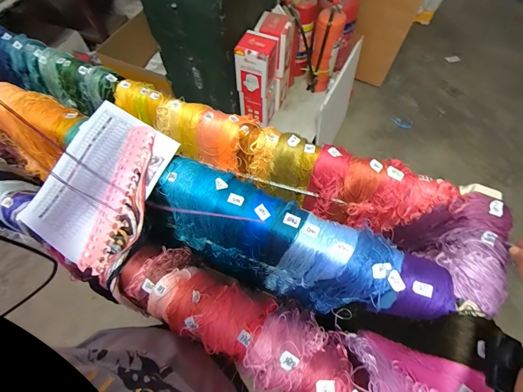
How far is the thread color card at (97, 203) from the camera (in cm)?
54.0
